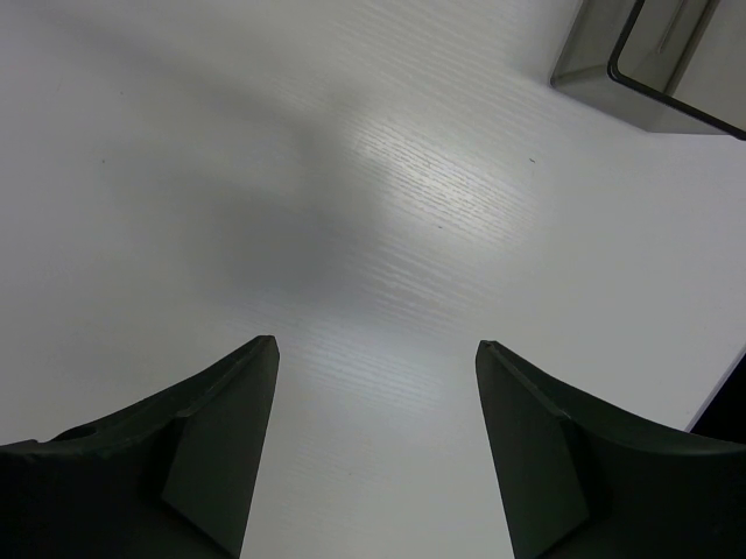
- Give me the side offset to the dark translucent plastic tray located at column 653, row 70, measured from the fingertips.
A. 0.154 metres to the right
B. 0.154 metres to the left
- A
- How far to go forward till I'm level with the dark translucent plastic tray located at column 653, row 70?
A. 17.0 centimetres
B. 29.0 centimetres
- A
